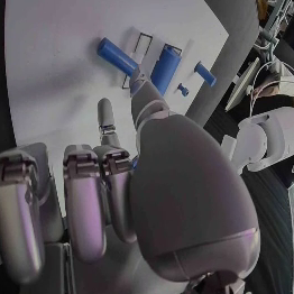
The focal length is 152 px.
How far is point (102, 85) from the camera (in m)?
0.166
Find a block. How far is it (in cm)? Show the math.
Position in the image: (165, 66)
Endpoints: (155, 64), (174, 73)
Size in the image = sqrt((174 - 155)^2 + (73 - 64)^2) = 21 px
Real size ≈ 2.6 cm
Distance = focal length * real size / size in the image = 152 * 2.6 / 21 = 18.8 cm
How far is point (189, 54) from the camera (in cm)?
24.2
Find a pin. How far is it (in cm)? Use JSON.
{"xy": [118, 55], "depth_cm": 13.7}
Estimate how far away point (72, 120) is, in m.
0.164
